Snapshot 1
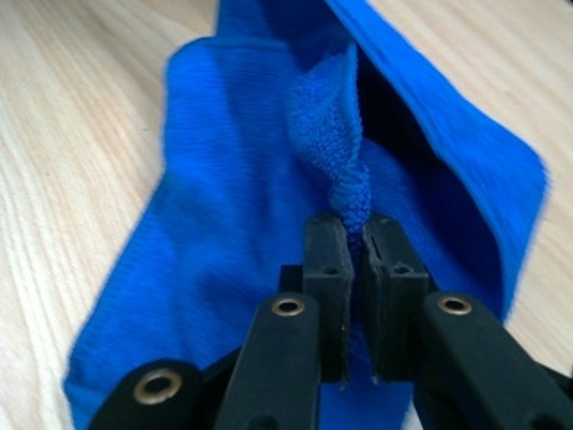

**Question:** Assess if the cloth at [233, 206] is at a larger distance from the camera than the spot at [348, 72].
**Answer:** Yes

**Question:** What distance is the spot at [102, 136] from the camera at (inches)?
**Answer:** About 6.9 in

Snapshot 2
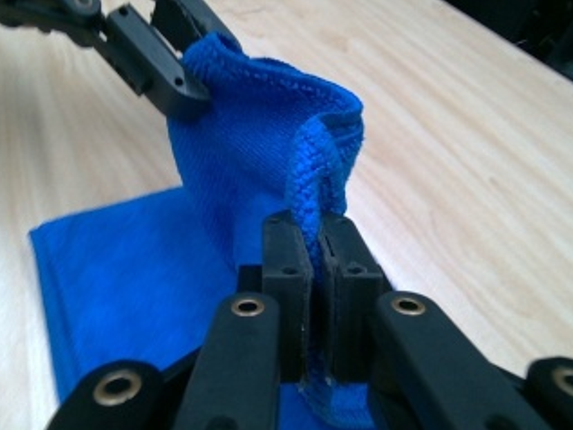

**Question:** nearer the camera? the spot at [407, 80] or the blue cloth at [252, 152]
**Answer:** The blue cloth at [252, 152]

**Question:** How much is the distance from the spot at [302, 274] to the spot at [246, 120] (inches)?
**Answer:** About 2.4 in

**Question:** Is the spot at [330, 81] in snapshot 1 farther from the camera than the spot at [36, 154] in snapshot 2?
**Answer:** No

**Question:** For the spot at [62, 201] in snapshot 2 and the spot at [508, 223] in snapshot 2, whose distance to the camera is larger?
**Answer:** The spot at [508, 223] in snapshot 2

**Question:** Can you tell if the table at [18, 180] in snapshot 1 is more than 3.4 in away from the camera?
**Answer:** Yes

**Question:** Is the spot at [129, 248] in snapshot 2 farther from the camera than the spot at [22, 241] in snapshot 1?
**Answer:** Yes

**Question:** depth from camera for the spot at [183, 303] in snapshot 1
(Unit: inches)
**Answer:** About 5.0 in

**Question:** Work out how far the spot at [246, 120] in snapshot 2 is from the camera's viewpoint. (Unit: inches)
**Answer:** About 4.6 in

